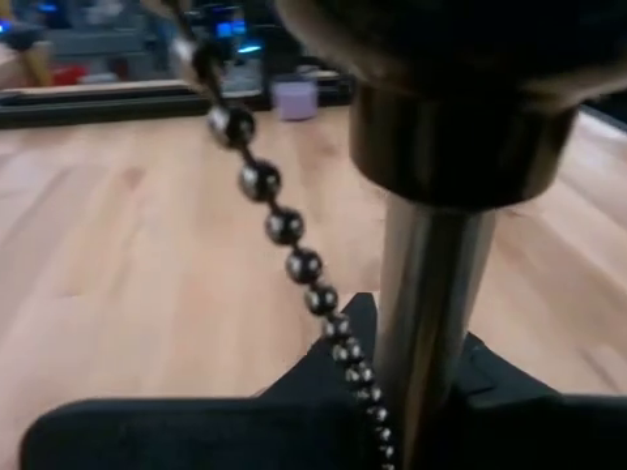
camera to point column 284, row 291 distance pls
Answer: 9.7 in
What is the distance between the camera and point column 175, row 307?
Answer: 9.5 in
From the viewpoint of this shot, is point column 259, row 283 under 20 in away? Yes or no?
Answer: Yes
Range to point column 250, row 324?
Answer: 9.0 in
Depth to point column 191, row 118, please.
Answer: 18.8 in
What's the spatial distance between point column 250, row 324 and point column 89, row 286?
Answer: 4.0 in
